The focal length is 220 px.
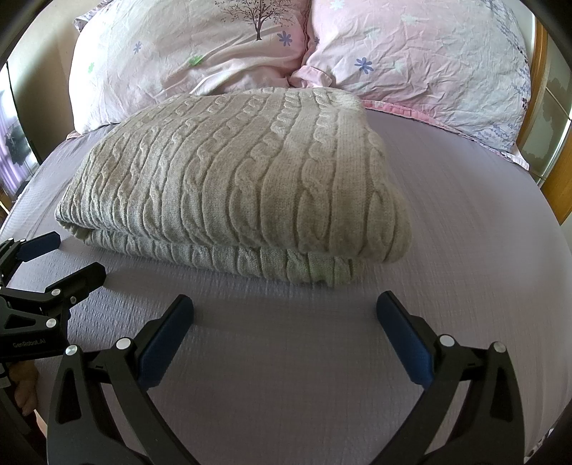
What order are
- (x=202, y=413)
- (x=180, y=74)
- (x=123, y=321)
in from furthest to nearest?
(x=180, y=74) > (x=123, y=321) > (x=202, y=413)

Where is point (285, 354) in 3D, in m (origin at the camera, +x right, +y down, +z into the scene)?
(0.000, 0.057, 0.093)

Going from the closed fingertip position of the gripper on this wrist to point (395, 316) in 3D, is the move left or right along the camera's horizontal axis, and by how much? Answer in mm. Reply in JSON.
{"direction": "right", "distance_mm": 47}

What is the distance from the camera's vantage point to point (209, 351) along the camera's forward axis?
9.2 centimetres

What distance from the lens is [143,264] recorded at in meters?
0.120

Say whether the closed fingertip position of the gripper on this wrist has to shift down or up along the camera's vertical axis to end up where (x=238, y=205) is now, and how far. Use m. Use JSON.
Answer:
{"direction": "up", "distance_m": 0.047}

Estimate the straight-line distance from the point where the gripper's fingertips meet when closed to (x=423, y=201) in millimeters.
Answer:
128

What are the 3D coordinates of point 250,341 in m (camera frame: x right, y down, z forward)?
(-0.017, 0.052, 0.096)

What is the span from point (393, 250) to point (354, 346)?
0.169ft

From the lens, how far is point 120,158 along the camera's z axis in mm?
108

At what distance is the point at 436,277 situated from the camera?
0.111 meters

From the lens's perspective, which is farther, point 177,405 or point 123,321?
point 123,321

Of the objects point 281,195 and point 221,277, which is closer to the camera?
point 281,195

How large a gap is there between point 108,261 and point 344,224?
157 mm

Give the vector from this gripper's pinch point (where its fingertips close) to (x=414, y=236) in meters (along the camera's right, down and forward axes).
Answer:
(0.087, -0.034, 0.002)

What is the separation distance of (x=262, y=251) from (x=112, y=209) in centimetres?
8.7

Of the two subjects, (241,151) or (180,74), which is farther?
(180,74)

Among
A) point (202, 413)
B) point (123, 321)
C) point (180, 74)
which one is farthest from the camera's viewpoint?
point (180, 74)

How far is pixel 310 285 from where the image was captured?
114 mm

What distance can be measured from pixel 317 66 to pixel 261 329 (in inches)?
12.77

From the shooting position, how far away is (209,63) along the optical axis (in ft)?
0.745

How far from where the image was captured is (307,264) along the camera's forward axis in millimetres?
100

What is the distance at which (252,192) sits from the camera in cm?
7.8

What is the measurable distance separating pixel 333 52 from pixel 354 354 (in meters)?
0.331

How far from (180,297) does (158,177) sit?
60 millimetres

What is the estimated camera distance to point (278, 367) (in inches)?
3.50

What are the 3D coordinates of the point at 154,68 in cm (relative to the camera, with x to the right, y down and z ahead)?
(-19.6, -24.7, 21.6)
